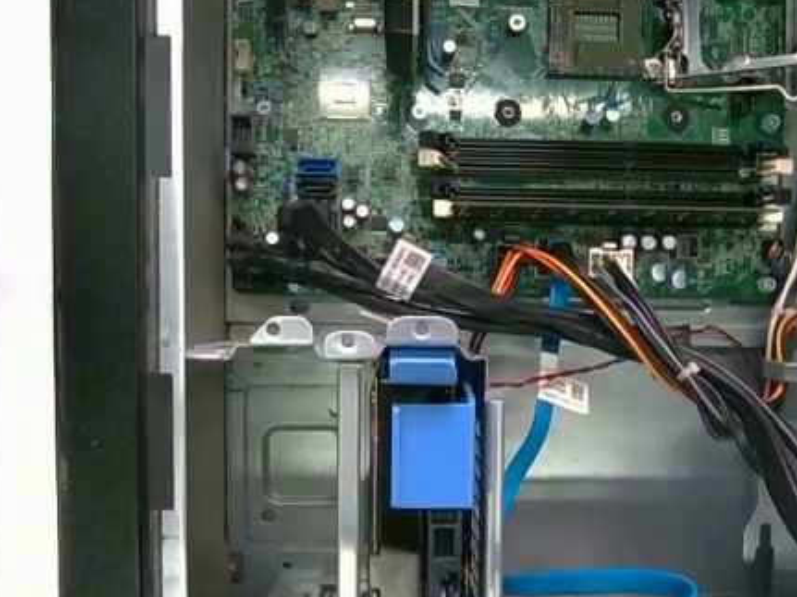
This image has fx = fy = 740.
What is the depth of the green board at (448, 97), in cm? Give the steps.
True span ≈ 24.3 cm
Endpoints: (230, 93), (781, 104)
Apparent span = √((781 - 230)² + (104 - 93)²) = 551 px
Distance from the camera = focal length × true span / apparent span = 740 × 24.3 / 551 = 32.6 cm
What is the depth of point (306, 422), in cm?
33.6
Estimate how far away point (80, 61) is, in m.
0.159
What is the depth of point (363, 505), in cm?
19.0
